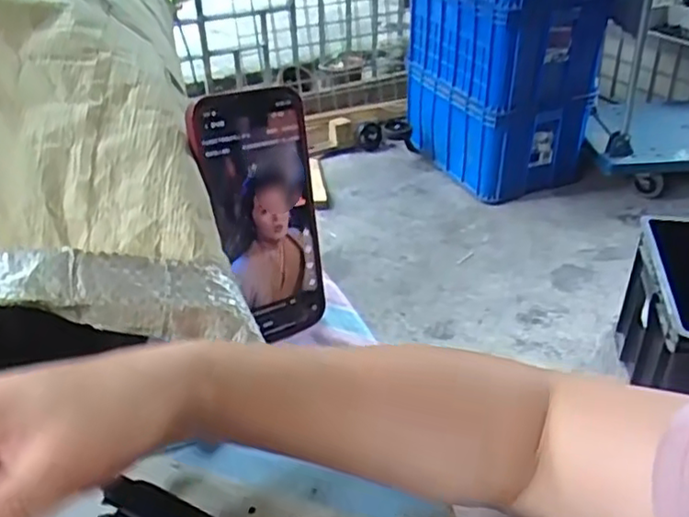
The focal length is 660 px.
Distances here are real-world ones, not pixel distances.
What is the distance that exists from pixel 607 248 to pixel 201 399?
2.01 metres

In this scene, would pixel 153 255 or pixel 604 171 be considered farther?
pixel 604 171

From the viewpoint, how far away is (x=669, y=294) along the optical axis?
1.24m

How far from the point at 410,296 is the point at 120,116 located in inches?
61.23

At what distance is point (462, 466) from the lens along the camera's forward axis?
0.33m

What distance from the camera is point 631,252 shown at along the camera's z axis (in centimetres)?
201.3

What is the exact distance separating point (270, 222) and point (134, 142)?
0.317 ft

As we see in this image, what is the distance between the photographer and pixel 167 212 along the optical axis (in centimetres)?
36.5

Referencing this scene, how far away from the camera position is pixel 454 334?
67.56 inches

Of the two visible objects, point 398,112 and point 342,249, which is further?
point 398,112

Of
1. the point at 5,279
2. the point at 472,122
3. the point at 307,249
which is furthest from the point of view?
the point at 472,122

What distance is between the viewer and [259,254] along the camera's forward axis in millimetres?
425

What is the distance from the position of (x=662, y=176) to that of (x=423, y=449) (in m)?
2.19

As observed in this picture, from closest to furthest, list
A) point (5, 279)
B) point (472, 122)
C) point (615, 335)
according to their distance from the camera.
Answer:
point (5, 279) → point (615, 335) → point (472, 122)

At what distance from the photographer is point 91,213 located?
0.37 meters

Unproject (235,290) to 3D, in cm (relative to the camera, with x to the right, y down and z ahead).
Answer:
(-5.9, 1.7, 35.9)

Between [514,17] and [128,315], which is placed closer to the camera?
[128,315]

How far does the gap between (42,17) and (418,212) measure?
1850 millimetres

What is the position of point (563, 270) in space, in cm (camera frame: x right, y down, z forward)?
(64.4, 3.6, 194.8)

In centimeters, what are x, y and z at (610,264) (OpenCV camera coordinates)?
(78.8, 1.8, 196.5)

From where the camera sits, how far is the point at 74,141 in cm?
38.6

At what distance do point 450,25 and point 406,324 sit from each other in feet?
3.36

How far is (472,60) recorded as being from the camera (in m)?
2.20
